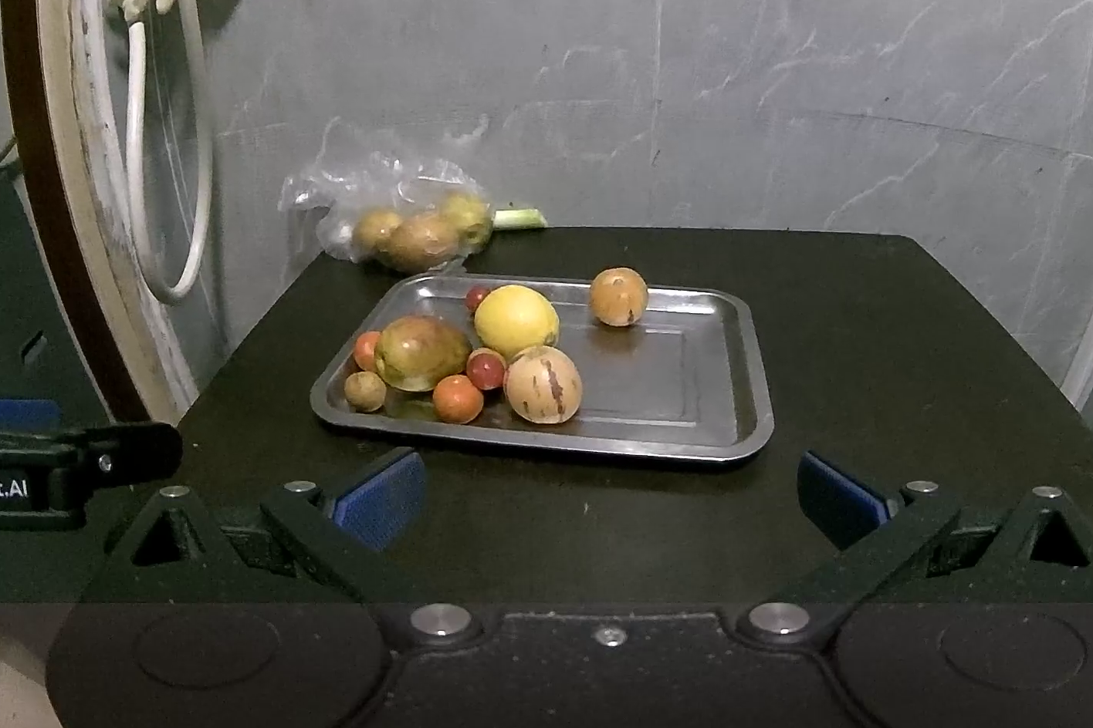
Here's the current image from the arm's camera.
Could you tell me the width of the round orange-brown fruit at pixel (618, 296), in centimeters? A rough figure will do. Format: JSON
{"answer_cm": 5}
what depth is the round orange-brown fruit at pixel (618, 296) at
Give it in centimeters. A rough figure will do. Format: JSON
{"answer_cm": 44}
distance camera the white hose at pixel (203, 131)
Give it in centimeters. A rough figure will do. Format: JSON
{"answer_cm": 51}
